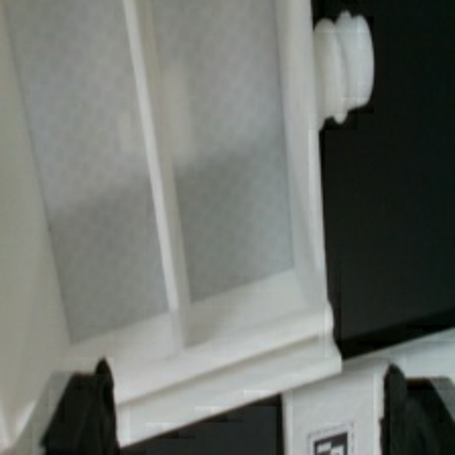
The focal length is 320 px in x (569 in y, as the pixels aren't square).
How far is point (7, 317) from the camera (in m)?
0.125
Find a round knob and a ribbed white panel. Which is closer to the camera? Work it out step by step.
Round knob: pixel (346, 61), depth ~ 12.5 cm
Ribbed white panel: pixel (193, 204), depth ~ 16.6 cm
Compare the depths: 12.5 < 16.6
Closer: round knob
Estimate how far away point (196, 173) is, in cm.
16.4
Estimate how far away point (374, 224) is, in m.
0.178
